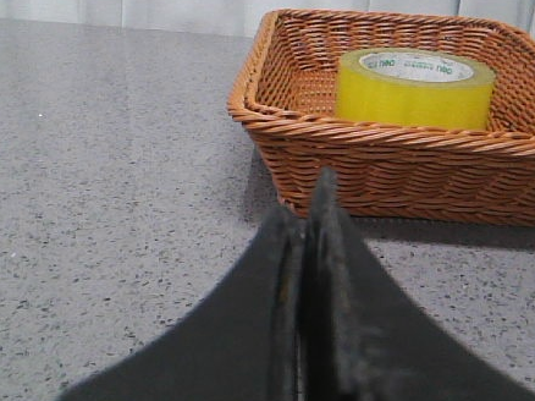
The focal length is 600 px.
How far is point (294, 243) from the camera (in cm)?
10.9
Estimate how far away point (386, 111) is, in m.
0.390
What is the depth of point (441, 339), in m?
0.072
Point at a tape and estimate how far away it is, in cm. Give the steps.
Position in the image: (386, 84)
Edge pixels: (337, 80), (490, 94)
Apparent size = √((490 - 337)² + (94 - 80)²) = 154 px
True size ≈ 10.3 cm
Distance from the camera = focal length · true size / apparent size = 600 · 10.3 / 154 = 40.1 cm
